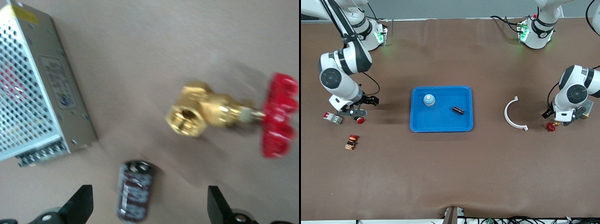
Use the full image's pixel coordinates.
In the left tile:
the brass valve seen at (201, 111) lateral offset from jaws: 3.5 cm to the right
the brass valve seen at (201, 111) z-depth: 12.6 cm
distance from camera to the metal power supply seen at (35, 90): 15.7 cm
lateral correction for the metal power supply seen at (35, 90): left
